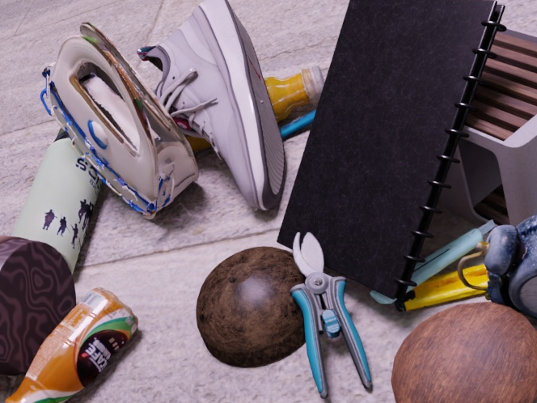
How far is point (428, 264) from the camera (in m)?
0.610
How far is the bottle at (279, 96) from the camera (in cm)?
86.8
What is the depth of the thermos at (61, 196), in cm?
88.0
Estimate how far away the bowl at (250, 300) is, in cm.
66.4
